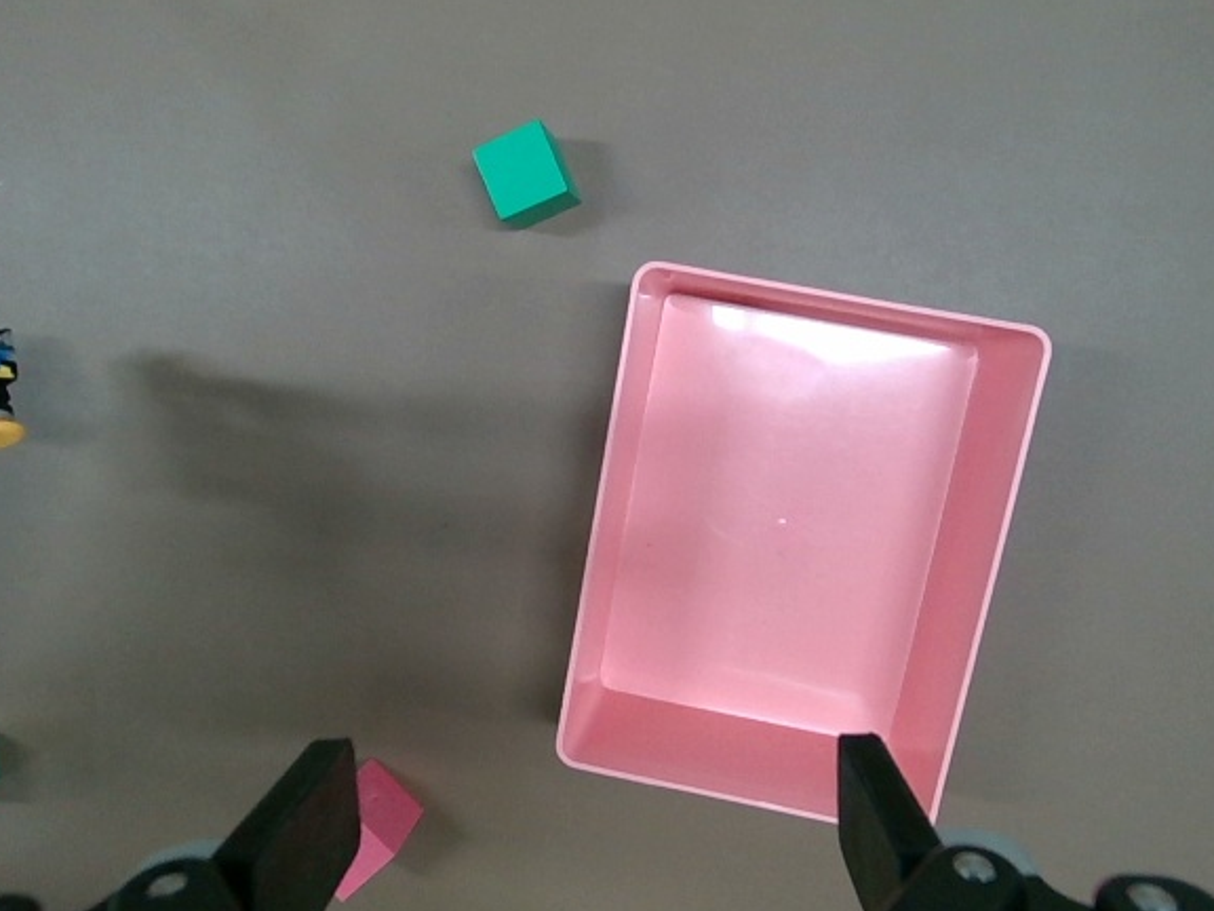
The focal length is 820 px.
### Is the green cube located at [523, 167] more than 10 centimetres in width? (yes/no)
No.

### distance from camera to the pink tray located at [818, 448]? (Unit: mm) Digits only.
574

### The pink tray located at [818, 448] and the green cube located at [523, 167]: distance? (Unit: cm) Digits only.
27.3

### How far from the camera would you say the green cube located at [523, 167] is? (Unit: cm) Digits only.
52.0

